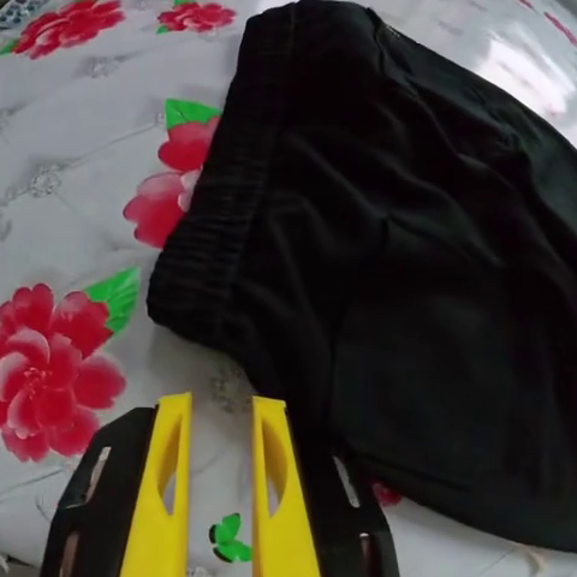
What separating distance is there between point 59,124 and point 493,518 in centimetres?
42.5

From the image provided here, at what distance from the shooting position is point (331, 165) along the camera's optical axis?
223mm

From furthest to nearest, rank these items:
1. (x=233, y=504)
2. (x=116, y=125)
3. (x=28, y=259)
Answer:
(x=116, y=125) > (x=28, y=259) > (x=233, y=504)

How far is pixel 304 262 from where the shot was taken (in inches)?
7.47

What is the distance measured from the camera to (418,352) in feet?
0.608

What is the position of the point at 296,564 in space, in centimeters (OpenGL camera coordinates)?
(0.4, -5.5, -5.4)

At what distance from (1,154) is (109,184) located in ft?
0.377

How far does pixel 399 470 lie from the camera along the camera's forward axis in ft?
0.542

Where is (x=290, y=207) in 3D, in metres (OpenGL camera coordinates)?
(0.002, 0.047, -0.201)

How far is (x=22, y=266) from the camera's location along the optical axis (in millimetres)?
186

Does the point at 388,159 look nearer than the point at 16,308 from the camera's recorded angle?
No

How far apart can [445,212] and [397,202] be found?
0.116 feet

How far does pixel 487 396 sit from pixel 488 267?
0.278 feet

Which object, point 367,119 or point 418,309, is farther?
point 367,119

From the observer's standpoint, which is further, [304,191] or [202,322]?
[304,191]

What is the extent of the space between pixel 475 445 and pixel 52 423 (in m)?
0.262

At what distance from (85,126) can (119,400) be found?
20.9cm

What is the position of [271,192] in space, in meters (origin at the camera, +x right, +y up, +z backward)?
(-0.009, 0.058, -0.209)

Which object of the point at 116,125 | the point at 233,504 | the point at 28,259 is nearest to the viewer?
the point at 233,504

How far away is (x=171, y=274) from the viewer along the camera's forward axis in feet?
0.582

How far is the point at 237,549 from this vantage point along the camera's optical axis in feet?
0.488

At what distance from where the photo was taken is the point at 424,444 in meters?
0.171

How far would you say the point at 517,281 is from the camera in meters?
0.220
